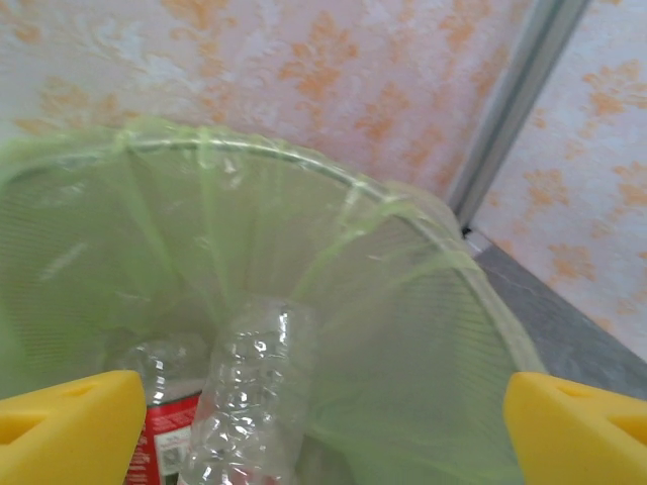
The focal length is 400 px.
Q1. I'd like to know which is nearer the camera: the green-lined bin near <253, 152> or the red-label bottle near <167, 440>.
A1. the green-lined bin

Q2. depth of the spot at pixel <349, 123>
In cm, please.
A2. 30.3 cm

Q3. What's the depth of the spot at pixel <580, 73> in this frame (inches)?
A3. 14.8 in

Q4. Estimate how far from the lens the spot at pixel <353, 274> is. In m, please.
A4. 0.199 m

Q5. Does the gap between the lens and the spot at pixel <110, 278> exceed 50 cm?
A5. no

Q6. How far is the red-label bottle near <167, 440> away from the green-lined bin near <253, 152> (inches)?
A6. 7.2 in

